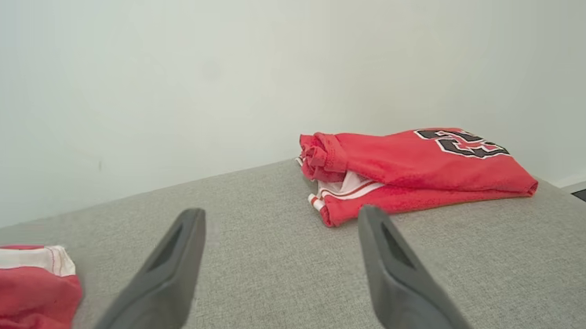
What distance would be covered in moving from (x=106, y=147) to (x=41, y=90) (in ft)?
0.373

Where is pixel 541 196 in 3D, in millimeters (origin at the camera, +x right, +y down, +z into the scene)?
(229, 29, 348)

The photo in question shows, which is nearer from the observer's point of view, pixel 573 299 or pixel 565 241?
pixel 573 299

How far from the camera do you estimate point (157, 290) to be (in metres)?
0.078

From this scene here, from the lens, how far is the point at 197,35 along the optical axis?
580 millimetres

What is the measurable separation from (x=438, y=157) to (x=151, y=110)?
0.428m

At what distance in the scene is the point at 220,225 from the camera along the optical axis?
13.92 inches

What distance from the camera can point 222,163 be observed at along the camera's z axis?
646mm

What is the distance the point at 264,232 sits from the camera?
1.093 feet

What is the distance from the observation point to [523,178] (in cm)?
34.7

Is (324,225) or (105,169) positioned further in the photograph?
(105,169)

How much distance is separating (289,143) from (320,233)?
350mm

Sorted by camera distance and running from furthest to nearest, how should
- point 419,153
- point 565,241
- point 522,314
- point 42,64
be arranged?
point 42,64, point 419,153, point 565,241, point 522,314

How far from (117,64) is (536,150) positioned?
77.4 centimetres

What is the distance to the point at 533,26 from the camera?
68.3cm

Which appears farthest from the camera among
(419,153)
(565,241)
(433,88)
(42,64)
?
(433,88)

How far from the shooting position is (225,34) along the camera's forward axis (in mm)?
588

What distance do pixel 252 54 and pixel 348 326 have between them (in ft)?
1.539

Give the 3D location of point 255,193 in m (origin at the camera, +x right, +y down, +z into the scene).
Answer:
(-0.040, 0.031, 0.411)

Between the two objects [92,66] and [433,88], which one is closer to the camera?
[92,66]

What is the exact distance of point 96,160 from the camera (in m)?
0.603

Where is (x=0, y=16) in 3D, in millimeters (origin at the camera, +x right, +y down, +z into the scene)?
(-387, -196, 522)

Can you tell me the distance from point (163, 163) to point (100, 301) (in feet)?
1.225
